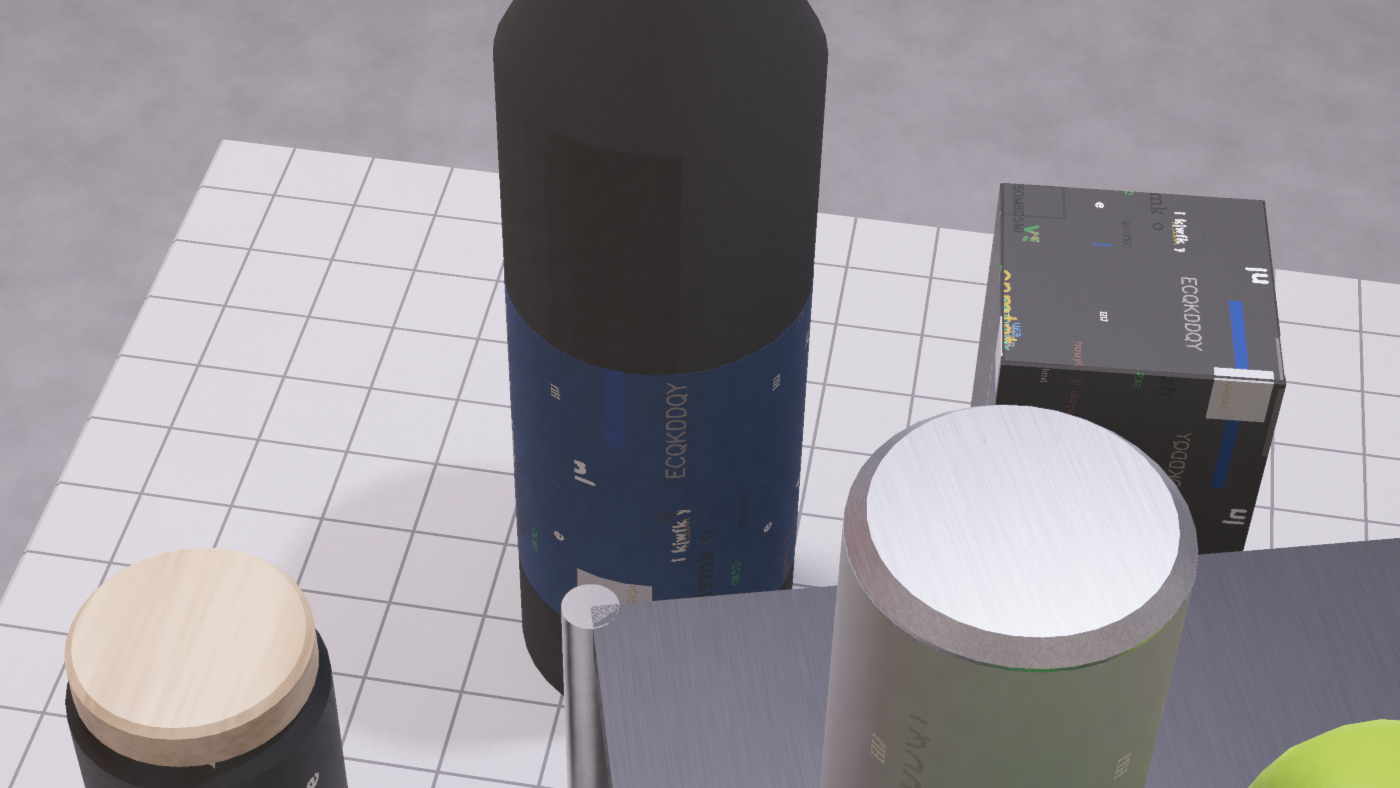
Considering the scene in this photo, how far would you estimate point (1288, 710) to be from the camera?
586mm

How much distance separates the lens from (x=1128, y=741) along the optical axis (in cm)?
47.1

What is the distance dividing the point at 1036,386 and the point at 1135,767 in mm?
155

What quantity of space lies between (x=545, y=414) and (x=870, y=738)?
250 mm

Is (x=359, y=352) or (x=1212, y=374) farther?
(x=359, y=352)

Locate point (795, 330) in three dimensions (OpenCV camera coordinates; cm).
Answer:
(2.7, -1.8, 69.8)

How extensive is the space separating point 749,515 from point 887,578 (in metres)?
0.28

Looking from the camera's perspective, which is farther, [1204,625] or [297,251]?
[297,251]

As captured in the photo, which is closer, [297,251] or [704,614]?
[704,614]

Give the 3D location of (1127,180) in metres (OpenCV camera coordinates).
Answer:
(0.342, -0.171, 1.999)

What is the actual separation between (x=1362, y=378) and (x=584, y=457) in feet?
1.10

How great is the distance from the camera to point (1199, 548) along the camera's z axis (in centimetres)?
65.6

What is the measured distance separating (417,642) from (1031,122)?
132.6 centimetres

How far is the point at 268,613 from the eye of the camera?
0.64 m

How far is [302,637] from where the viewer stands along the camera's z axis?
629mm

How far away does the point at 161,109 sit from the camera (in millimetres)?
2041

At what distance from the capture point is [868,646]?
464mm

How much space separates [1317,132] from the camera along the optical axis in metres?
2.05

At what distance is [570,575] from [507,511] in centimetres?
10.6

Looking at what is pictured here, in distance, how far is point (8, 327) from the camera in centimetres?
185.7

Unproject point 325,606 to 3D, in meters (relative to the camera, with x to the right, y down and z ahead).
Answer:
(-0.123, 0.070, 0.821)
